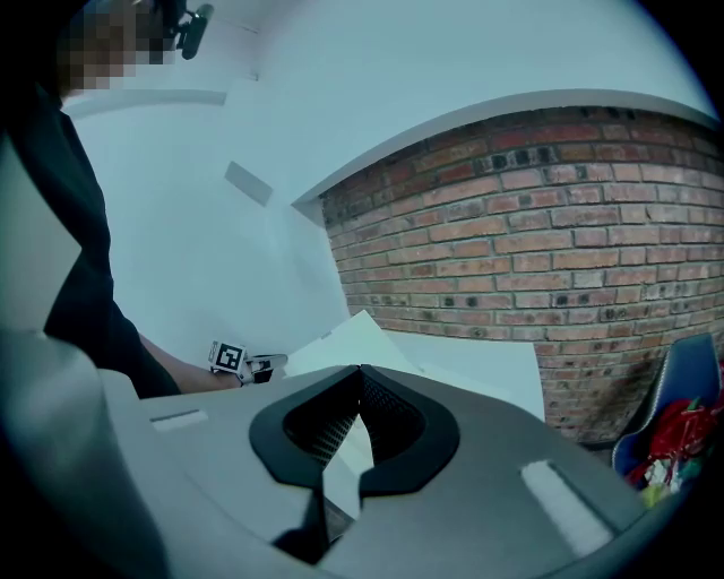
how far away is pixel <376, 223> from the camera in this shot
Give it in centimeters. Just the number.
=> 63.9
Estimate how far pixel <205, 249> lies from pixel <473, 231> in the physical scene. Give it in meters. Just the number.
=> 0.967
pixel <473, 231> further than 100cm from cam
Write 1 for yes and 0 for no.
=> 0
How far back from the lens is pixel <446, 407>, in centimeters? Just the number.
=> 5.9
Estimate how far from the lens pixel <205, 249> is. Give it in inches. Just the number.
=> 21.0
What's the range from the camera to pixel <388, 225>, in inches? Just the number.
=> 24.1
